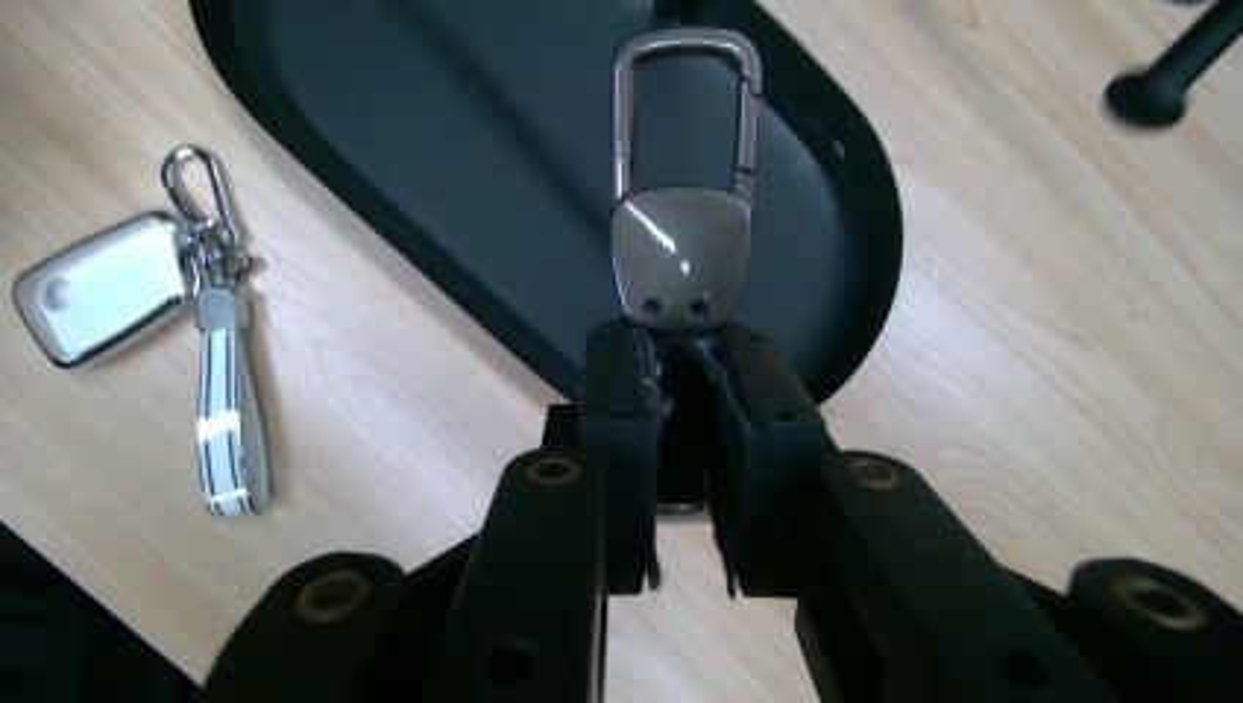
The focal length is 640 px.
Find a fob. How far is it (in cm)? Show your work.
Pixel: (95, 285)
Edge pixels: (83, 243), (130, 330)
Size in pixels = √((130 - 83)² + (330 - 243)²) = 99 px
Real size ≈ 3.6 cm
Distance from the camera = focal length × real size / size in pixels = 640 × 3.6 / 99 = 23.3 cm
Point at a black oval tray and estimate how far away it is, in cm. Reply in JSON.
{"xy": [444, 150], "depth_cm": 25.4}
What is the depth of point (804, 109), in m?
0.257
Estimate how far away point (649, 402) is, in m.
0.086
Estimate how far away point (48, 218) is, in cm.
25.0
